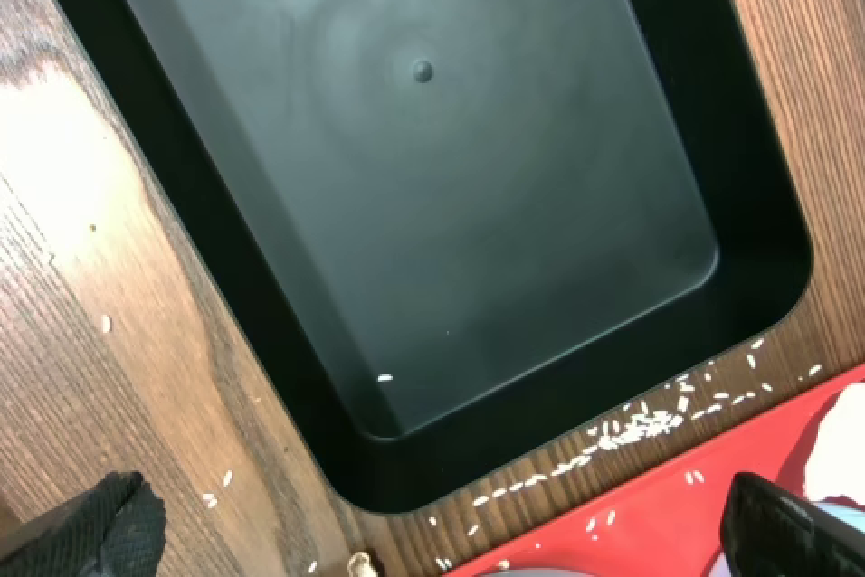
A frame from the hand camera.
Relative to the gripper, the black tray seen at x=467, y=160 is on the right.
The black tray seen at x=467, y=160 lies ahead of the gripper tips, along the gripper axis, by 15.1 centimeters.
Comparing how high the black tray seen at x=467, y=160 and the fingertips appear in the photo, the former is higher.
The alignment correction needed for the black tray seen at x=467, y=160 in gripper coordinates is 1.0 centimeters right and 2.1 centimeters up.
